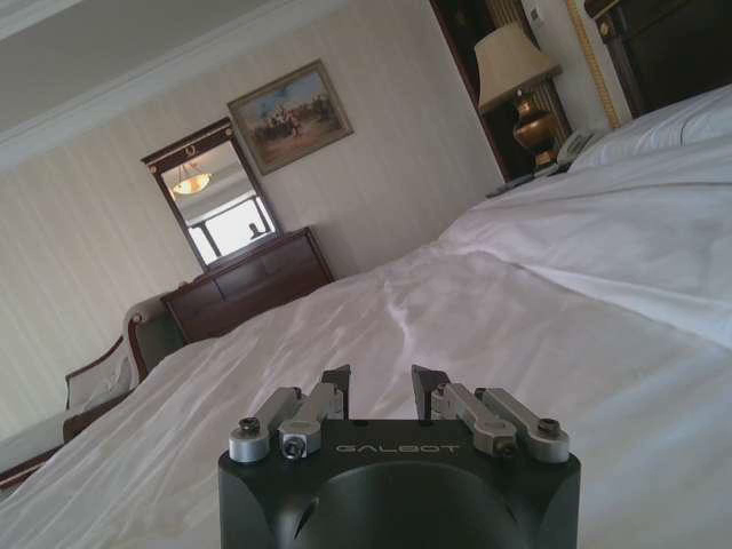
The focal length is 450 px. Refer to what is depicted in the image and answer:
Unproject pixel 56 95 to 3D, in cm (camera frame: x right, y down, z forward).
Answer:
(-209.7, -126.7, 306.5)

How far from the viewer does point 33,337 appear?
11.497 ft

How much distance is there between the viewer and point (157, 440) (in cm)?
76.3

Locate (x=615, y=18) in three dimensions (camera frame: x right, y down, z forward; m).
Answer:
(0.977, -0.994, 1.694)

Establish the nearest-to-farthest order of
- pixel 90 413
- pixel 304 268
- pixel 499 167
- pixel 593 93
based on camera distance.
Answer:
pixel 90 413 → pixel 593 93 → pixel 304 268 → pixel 499 167

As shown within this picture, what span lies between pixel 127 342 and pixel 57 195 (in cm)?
143.8

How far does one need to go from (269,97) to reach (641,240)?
333.2 centimetres

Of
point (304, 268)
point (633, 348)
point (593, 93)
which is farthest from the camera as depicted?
point (304, 268)

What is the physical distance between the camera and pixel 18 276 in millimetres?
3443

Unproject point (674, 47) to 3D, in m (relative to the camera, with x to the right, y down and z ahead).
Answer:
(1.089, -0.803, 1.539)

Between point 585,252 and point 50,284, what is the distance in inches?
155.60

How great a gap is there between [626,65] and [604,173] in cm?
120.4

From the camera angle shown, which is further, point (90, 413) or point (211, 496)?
point (90, 413)

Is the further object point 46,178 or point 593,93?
point 46,178

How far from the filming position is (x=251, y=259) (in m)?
3.081

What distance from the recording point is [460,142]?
137.80 inches

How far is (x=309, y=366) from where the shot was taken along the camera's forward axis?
0.769m

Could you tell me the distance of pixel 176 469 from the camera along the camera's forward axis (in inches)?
23.53

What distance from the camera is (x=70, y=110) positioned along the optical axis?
10.726 feet

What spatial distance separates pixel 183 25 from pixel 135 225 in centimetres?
148.5

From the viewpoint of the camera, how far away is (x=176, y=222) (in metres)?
3.454

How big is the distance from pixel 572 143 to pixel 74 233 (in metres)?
3.479

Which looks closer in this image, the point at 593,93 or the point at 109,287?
the point at 593,93
